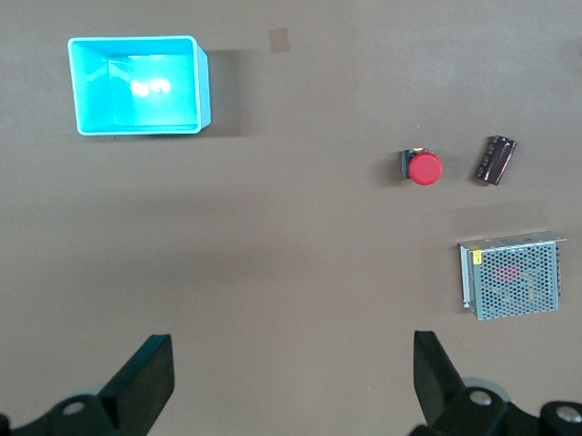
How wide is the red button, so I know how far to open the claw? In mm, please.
39mm
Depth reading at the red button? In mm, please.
473mm
